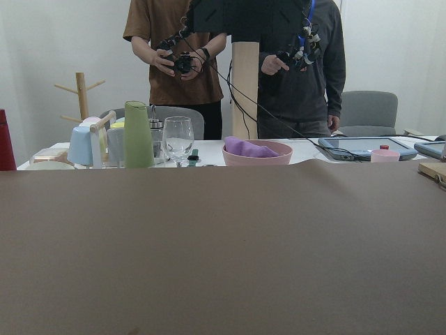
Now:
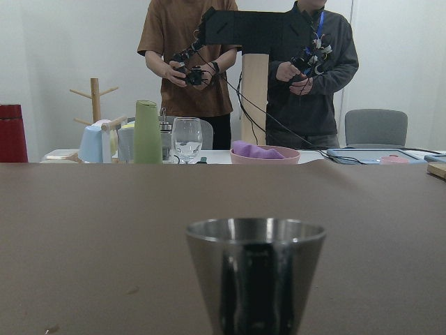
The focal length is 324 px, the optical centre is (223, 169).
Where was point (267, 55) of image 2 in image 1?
[257, 43]
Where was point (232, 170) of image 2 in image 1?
[224, 175]
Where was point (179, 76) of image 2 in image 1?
[167, 64]
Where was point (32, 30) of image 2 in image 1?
[11, 13]
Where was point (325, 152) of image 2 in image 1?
[316, 141]
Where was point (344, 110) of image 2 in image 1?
hidden
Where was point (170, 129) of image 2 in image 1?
[160, 127]
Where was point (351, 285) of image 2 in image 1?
[346, 316]
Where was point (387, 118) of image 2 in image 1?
[378, 101]
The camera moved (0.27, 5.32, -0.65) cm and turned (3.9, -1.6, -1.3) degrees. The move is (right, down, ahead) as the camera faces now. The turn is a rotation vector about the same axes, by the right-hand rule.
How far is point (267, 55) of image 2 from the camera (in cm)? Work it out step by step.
Same point in image 1: (257, 43)
Lens distortion: small
Corrected for the turn = (257, 43) rotated by (-3.9, 1.6, 1.3) degrees = (268, 68)
Parallax in y = 68 − 55 = 13 px
Pixels from centre = 68 − 169 = -101 px
Depth = (focal length × move down − pixels from centre × move ahead) ÷ parallax = (324 × 5.32 − (-101) × (-0.65)) ÷ 13 = (1723.68 − 65.65) ÷ 13 = 1658.03 ÷ 13 = 127.5 cm
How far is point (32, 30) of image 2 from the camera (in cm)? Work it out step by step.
Same point in image 1: (11, 13)
Lens distortion: small
Corrected for the turn = (11, 13) rotated by (-3.9, 1.6, 1.3) degrees = (33, 37)
Parallax in y = 37 − 30 = 7 px, too small to triangulate
Depth ≈ 230.0 cm
